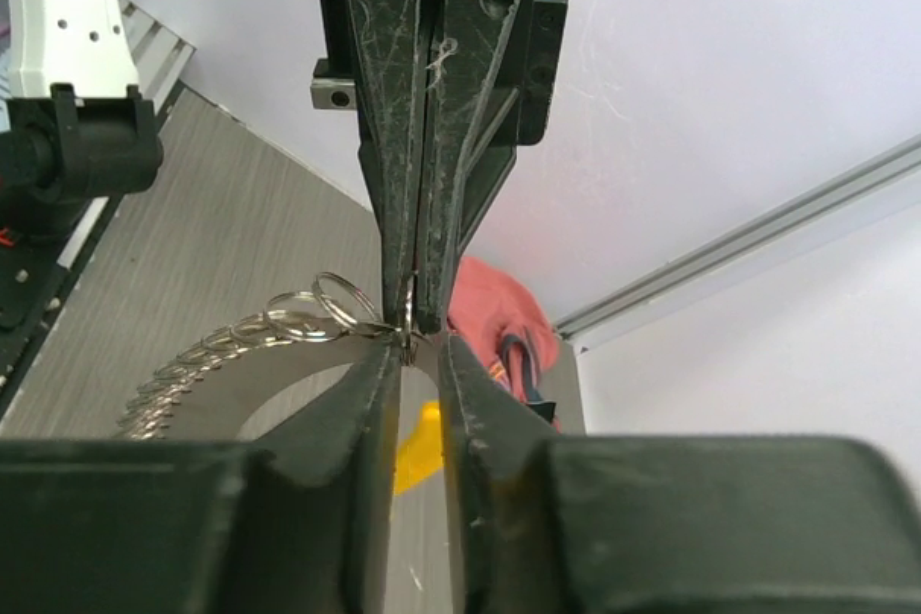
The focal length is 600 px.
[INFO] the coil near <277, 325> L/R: left
